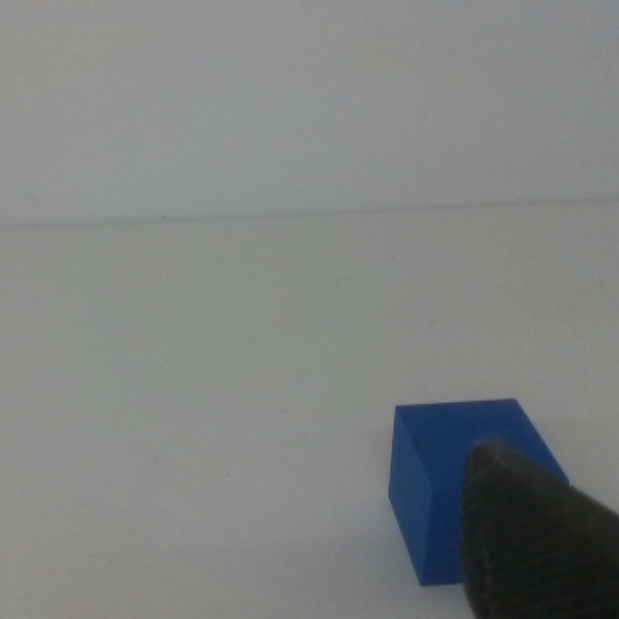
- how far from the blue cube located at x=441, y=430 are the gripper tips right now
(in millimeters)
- 207 mm
